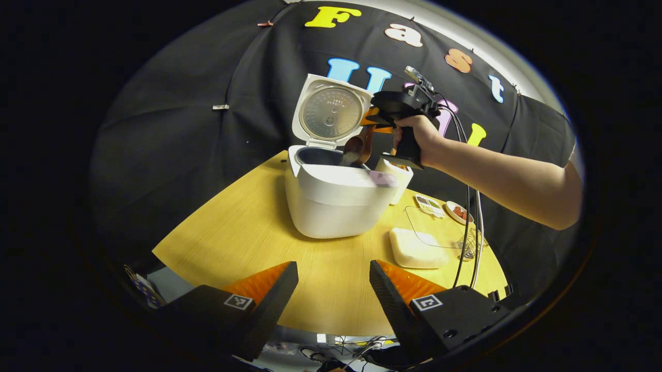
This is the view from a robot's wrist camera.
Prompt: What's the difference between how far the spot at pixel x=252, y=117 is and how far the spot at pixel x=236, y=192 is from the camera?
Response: 26.7 cm farther.

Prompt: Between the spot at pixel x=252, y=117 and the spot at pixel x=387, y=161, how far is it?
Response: Just about 69.4 cm.

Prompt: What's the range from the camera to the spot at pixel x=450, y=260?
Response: I'd say 39.5 cm.

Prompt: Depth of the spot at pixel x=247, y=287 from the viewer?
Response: Around 9.1 cm.

